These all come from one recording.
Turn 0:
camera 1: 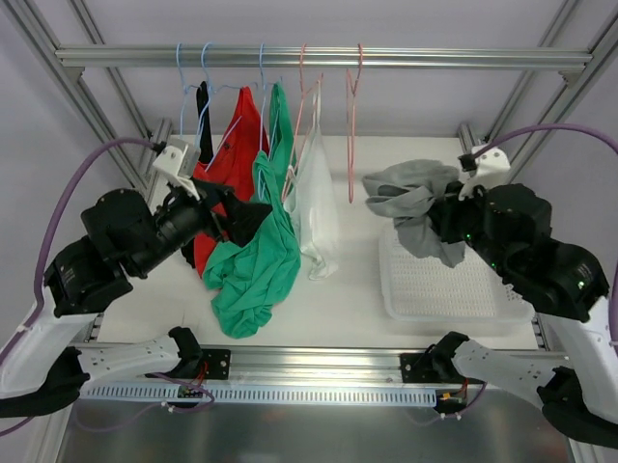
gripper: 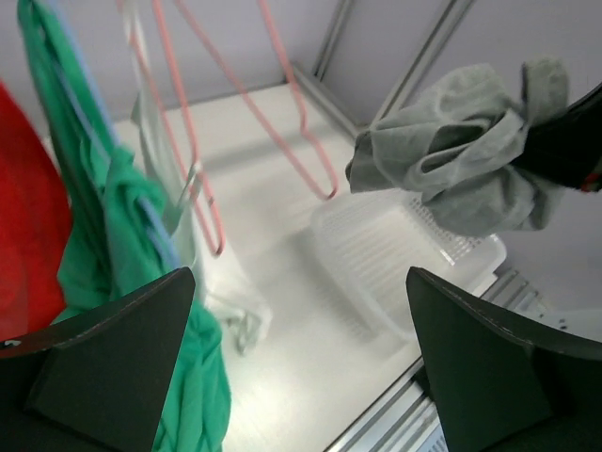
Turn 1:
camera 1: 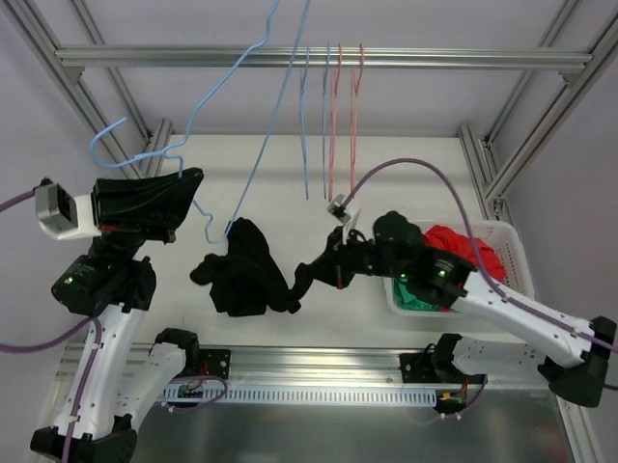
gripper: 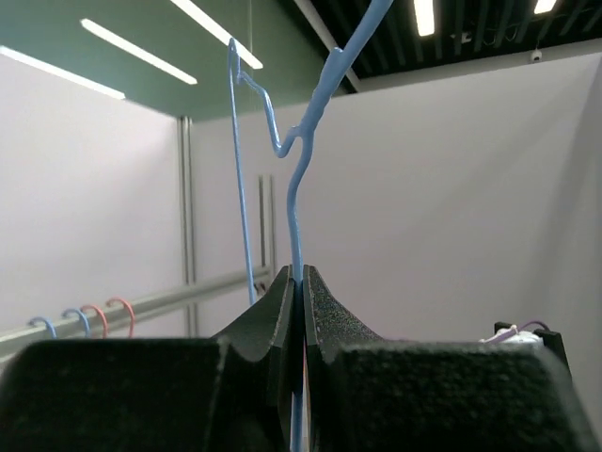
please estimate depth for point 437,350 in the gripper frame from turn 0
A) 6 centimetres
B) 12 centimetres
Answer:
B)
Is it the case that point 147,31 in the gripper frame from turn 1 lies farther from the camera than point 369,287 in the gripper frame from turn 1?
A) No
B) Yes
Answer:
B)
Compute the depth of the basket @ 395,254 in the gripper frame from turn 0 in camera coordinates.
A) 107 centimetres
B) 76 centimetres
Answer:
B)
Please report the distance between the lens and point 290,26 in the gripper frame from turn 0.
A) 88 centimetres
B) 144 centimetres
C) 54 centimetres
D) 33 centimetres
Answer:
A)
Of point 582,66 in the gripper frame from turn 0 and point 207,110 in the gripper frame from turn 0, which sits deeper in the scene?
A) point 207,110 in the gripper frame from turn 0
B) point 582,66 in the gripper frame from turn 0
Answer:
A)
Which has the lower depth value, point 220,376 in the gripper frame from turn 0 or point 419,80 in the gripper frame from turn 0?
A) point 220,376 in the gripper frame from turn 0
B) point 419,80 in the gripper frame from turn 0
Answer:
A)
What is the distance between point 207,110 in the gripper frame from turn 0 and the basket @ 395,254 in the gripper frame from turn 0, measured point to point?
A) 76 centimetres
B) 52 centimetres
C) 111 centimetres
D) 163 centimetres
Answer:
B)
